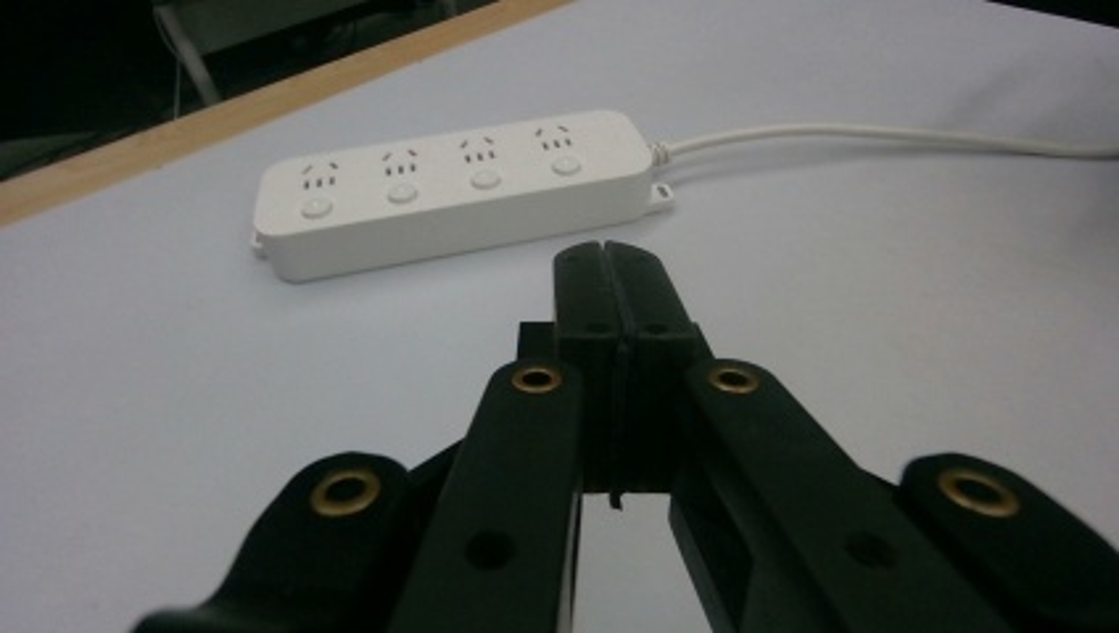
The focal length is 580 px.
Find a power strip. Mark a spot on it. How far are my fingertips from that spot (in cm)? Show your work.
Where the fingertips would meet: at (610, 326), depth ~ 11.2 cm
Power strip: at (394, 204), depth ~ 28.4 cm
Forward = object depth - fingertip depth = 28.4 - 11.2 = 17.2 cm
Right of the fingertips ~ -9.2 cm
Down from the fingertips ~ -5.8 cm
Straight-line distance = sqrt(forward**2 + right**2 + down**2) = sqrt(17.2**2 + (-9.2)**2 + (-5.8)**2) = 20.3 cm
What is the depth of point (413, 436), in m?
0.234
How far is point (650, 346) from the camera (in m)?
0.081
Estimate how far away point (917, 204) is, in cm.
31.5
